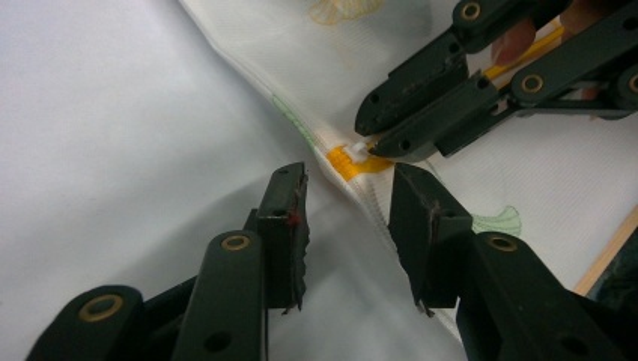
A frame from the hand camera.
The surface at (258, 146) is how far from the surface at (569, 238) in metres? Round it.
0.17
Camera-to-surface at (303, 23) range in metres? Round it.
0.16
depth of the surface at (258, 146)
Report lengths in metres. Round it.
0.14
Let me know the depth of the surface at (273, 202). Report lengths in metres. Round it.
0.08
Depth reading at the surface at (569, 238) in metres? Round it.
0.17
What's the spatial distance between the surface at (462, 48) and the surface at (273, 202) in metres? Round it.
0.09
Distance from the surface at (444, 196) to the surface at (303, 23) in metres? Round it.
0.12
